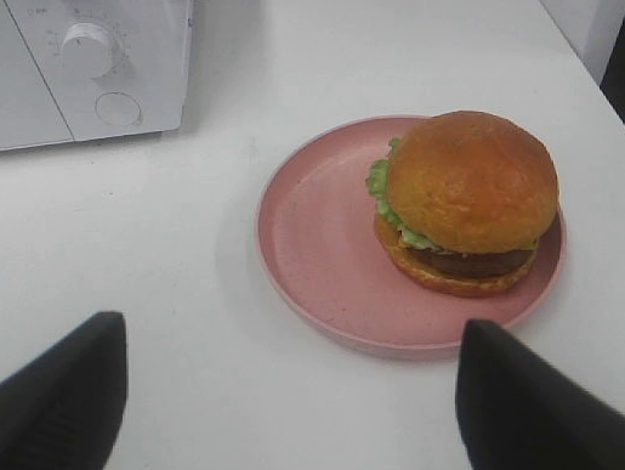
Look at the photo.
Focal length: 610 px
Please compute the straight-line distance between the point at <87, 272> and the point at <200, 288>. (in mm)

91 millimetres

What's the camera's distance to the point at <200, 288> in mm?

426 millimetres

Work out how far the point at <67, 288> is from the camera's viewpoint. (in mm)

440 millimetres

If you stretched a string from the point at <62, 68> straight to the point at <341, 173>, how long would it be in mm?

223 millimetres

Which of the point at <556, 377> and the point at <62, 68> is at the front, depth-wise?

the point at <556, 377>

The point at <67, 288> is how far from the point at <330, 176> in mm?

209 millimetres

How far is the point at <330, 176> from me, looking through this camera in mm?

459 millimetres

